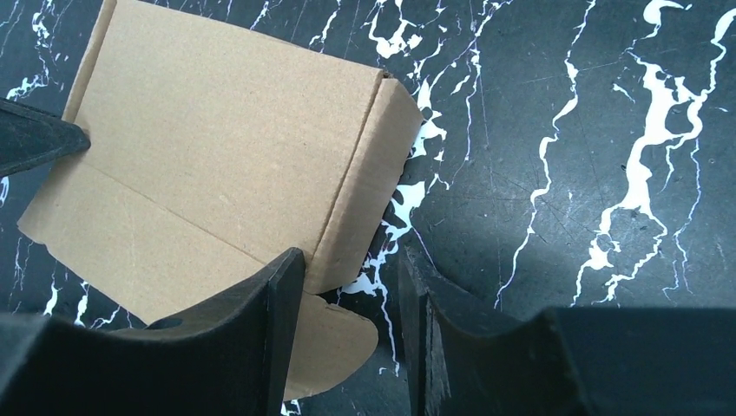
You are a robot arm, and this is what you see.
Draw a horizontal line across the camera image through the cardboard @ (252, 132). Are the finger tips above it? no
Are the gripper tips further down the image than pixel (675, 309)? no
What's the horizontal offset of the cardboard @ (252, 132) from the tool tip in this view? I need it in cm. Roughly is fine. left: 4
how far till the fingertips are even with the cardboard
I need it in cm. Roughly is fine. 5
